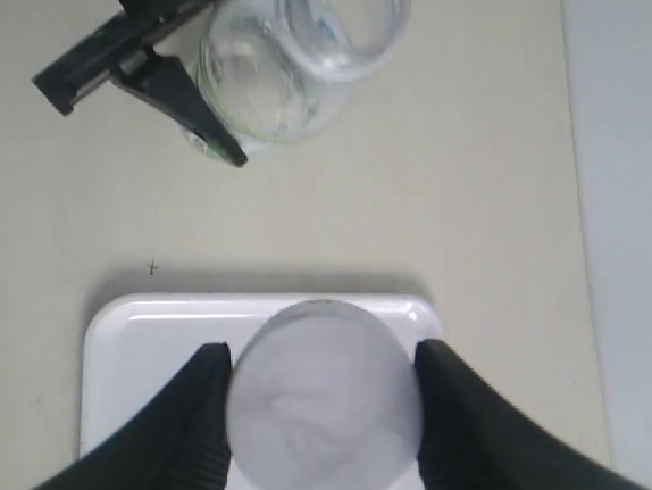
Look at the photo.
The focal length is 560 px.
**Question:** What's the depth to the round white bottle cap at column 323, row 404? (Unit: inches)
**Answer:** Somewhere near 3.9 in.

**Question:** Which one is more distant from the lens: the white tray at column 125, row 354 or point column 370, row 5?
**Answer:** Point column 370, row 5 is farther.

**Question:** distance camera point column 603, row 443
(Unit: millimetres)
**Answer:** Looks like 522 mm.

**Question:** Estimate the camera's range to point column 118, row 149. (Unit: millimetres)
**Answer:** The depth is 372 mm.

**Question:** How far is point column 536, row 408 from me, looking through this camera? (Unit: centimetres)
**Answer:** I'd say 49.6 cm.

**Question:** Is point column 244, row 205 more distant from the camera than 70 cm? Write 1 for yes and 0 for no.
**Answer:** 0

